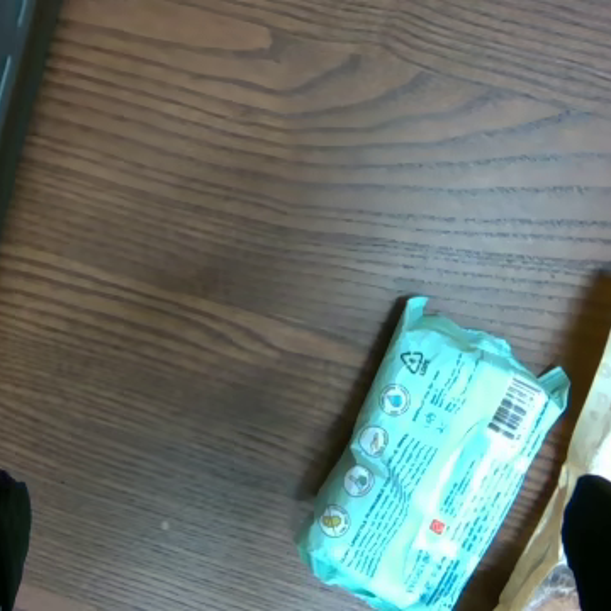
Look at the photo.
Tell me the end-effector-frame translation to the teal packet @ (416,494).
0.053 metres to the right / 0.098 metres down / 0.100 metres forward
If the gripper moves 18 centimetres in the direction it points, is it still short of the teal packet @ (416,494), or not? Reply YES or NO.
NO
